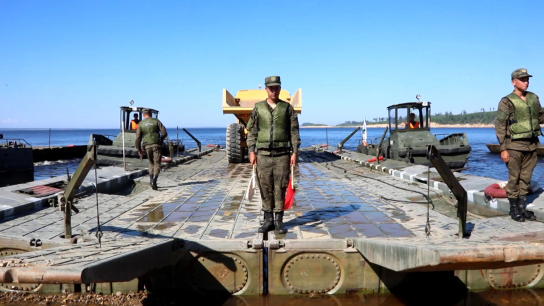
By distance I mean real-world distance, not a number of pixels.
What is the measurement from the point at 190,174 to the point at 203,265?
7.63 meters

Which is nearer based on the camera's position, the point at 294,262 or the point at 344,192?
the point at 294,262

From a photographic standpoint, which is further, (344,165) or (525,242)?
(344,165)

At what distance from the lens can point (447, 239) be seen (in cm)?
417

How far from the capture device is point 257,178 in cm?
514

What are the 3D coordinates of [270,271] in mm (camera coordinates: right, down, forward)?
(-13, 1202, 4395)

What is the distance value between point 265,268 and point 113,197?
416 cm

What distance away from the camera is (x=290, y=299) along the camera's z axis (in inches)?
168

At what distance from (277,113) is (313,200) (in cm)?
272

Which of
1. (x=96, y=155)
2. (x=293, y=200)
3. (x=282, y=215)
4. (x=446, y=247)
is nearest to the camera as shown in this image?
(x=446, y=247)

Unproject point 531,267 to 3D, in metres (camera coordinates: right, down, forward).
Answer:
(2.68, 1.18, 4.47)

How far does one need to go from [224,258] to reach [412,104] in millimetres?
11956

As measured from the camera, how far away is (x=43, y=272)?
2.90 metres

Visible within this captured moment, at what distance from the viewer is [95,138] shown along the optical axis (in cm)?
429

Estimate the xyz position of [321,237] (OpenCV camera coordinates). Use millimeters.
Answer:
(547, 933, 4766)

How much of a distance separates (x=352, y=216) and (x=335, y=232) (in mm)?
957

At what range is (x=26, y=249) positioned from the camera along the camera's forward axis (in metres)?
4.46

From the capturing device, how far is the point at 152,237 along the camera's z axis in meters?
4.83

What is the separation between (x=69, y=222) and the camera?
4.60 m

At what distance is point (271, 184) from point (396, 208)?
2.31 metres

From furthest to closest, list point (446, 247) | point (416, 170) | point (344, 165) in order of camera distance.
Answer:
point (344, 165) → point (416, 170) → point (446, 247)

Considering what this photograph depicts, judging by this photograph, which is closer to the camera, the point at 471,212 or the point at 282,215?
the point at 282,215

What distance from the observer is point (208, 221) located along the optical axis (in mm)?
5613
